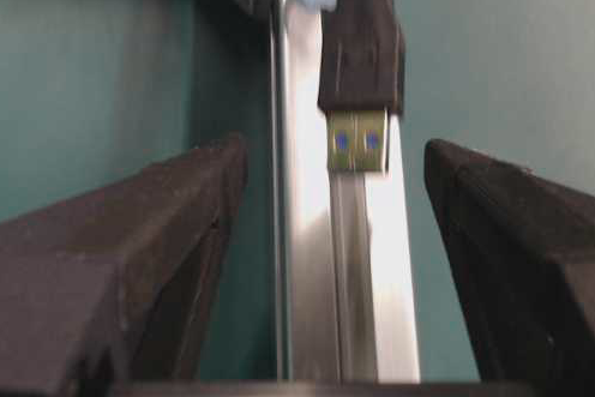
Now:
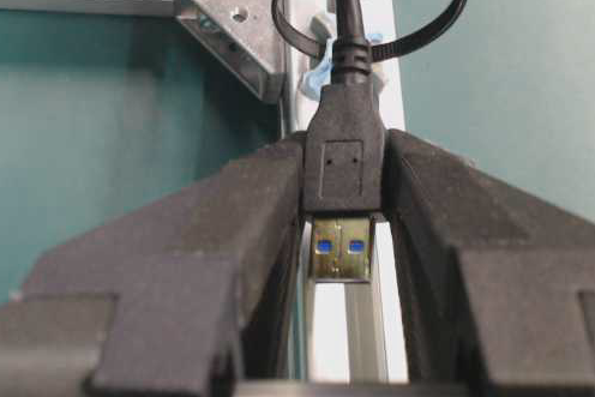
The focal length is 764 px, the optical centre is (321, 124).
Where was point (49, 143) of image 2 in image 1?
[40, 52]
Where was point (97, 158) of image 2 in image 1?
[88, 69]
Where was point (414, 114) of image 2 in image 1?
hidden
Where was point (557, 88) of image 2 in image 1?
[543, 13]
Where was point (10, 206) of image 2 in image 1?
[0, 113]
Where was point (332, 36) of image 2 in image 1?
out of view
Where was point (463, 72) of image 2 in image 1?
out of view
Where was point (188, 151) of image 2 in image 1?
[178, 64]
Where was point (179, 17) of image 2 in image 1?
out of view
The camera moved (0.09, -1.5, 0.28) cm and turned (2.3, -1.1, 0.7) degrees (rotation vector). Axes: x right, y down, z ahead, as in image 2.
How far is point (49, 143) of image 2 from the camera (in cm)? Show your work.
Same point in image 1: (40, 52)
Lens distortion: small
With the camera's turn undone = (40, 52) rotated by (-2.3, 1.1, -0.7) degrees = (57, 87)
Shift in y = 87 - 143 = -56 px
Pixels from centre = 87 - 124 = -37 px
Depth = (focal length * move down - pixels from centre * move ahead) / shift = (764 * (-1.5) - (-37) * 0.28) / (-56) = (-1146 - (-10.36)) / (-56) = -1135.64 / (-56) = 20.3 cm
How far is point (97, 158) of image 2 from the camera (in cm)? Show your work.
Same point in image 1: (88, 69)
Lens distortion: small
With the camera's turn undone = (88, 69) rotated by (-2.3, 1.1, -0.7) degrees = (104, 103)
Shift in y = 103 - 158 = -55 px
Pixels from centre = 103 - 124 = -21 px
Depth = (focal length * move down - pixels from centre * move ahead) / shift = (764 * (-1.5) - (-21) * 0.28) / (-55) = (-1146 - (-5.88)) / (-55) = -1140.12 / (-55) = 20.7 cm
